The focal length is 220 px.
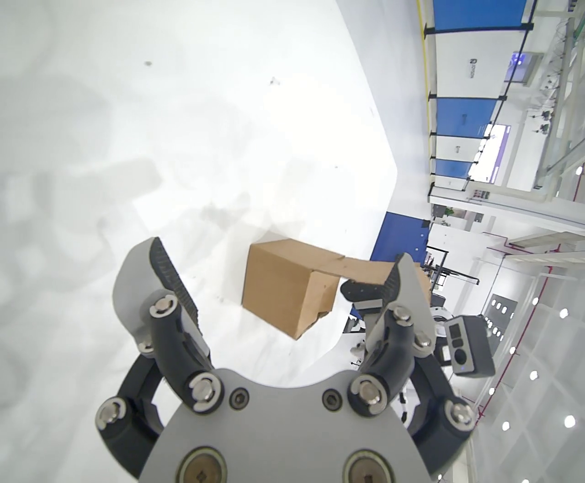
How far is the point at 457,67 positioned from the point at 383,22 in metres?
2.019

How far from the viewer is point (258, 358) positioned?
34.1 cm

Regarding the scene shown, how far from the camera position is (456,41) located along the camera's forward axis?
238.7cm

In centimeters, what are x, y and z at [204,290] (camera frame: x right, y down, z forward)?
(-7.8, 4.2, 21.3)

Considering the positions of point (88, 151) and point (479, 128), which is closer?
point (88, 151)

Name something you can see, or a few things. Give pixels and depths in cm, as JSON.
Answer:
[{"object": "carton", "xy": [279, 293], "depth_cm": 22.9}]

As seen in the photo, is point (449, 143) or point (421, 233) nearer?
point (421, 233)

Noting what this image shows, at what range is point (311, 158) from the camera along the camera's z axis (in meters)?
0.285

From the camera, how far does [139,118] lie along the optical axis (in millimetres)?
129

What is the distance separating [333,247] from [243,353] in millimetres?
255

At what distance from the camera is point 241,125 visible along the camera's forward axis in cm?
18.7

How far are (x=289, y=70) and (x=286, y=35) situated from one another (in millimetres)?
27

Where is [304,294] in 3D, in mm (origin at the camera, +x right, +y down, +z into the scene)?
(19, 46, 212)

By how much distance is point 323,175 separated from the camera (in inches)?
12.72

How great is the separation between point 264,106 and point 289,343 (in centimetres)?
38.1

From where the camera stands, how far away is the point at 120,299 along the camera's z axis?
0.078 m

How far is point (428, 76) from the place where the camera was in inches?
120.60

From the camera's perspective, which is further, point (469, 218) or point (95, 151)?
point (469, 218)
